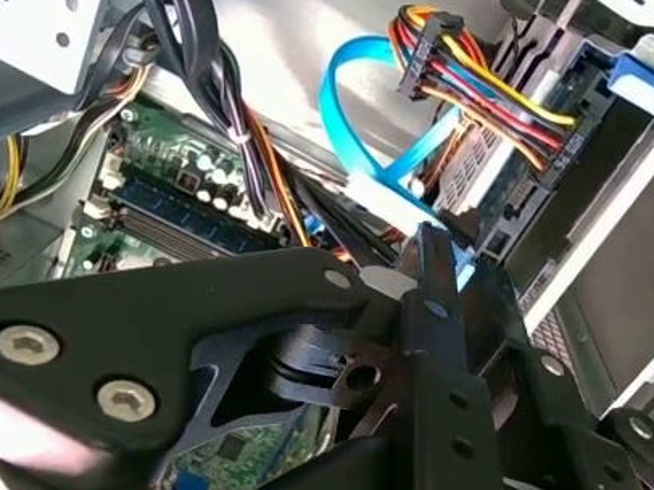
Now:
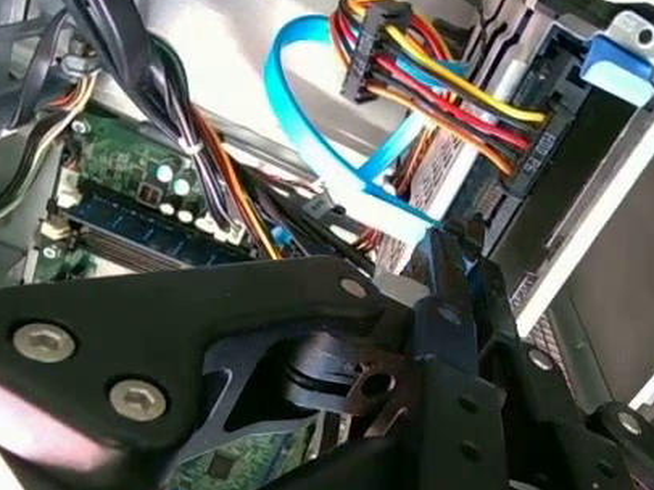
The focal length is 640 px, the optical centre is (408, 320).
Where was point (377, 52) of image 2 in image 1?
[433, 57]
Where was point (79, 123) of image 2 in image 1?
[128, 111]
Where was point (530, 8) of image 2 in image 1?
[561, 28]
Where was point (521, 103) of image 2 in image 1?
[552, 109]
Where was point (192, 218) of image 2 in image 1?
[226, 205]
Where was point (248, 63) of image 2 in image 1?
[286, 65]
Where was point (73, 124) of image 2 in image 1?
[122, 112]
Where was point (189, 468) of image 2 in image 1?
[200, 448]
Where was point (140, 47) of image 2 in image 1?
[211, 41]
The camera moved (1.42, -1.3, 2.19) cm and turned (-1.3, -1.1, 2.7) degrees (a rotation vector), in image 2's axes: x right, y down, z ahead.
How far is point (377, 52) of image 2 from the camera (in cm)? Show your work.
Match in image 1: (433, 57)
Lens distortion: small
Corrected for the turn = (433, 57) rotated by (1.3, 1.1, -2.7) degrees = (433, 38)
Disparity in x = 433 - 377 = 56 px
Pixels from centre = 433 - 408 = 25 px
Depth = (focal length × move right - pixels from centre × move ahead) / disparity = (640 × 1.42 - 25 × 2.19) / 56 = (908.8 - 54.75) / 56 = 854.05 / 56 = 15.3 cm
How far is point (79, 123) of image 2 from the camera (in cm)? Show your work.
Match in image 1: (128, 111)
Lens distortion: small
Corrected for the turn = (128, 111) rotated by (1.3, 1.1, -2.7) degrees = (131, 110)
Disparity in x = 131 - 79 = 52 px
Pixels from centre = 131 - 408 = -277 px
Depth = (focal length × move right - pixels from centre × move ahead) / disparity = (640 × 1.42 - (-277) × 2.19) / 52 = (908.8 - (-606.63)) / 52 = 1515.43 / 52 = 29.1 cm
